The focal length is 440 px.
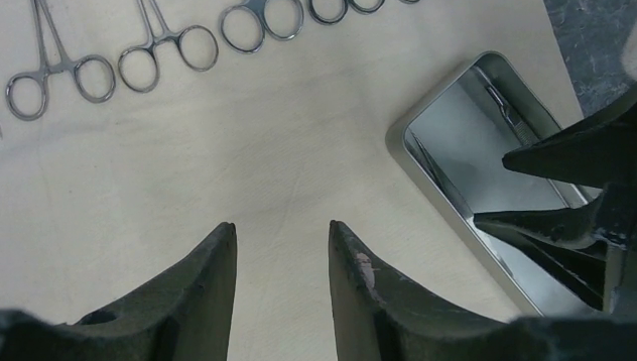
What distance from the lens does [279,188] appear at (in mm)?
276

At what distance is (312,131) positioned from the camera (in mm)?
280

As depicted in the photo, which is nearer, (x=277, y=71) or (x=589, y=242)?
(x=589, y=242)

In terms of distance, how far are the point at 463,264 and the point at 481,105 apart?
0.357 feet

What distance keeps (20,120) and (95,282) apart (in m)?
0.107

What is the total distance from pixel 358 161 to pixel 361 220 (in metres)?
0.038

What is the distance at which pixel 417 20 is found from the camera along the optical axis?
0.294 meters

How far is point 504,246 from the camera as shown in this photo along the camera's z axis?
309 mm

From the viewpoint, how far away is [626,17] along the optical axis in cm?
32.8

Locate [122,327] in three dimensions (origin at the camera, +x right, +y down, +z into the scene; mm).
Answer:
(-30, 22, 64)

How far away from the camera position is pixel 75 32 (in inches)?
9.86

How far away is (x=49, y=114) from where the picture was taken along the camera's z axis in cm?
24.8

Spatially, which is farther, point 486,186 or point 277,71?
point 486,186

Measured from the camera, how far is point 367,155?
11.33 inches

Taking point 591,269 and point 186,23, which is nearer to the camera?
point 591,269

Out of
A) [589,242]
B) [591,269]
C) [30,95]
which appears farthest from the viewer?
[30,95]

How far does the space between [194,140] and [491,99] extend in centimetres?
20.1

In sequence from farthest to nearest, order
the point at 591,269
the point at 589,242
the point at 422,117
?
the point at 422,117
the point at 591,269
the point at 589,242

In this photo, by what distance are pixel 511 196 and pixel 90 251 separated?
0.911ft

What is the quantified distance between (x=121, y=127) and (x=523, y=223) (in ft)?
0.757

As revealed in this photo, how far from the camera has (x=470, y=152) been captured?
30.2cm

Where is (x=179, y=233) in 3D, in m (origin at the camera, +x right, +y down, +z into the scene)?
(-0.086, 0.033, 0.264)

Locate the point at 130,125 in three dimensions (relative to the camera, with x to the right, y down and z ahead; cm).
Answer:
(-11.5, -3.4, 25.8)
